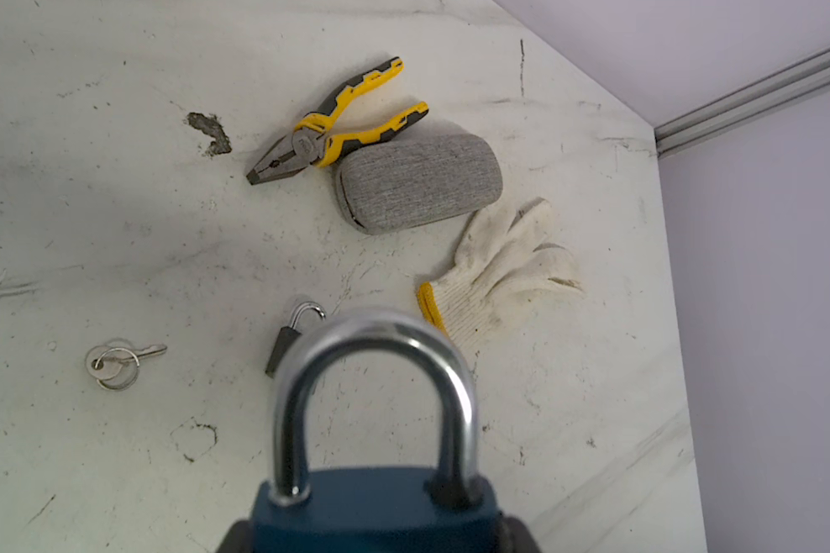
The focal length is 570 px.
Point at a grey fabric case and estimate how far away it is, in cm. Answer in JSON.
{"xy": [413, 180], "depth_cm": 40.2}
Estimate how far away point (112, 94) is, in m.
0.322
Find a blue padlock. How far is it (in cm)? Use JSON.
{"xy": [374, 544], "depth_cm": 8.1}
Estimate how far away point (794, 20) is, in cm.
62.4
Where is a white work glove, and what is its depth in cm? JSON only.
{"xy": [514, 267], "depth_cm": 48.7}
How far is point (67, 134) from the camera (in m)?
0.301
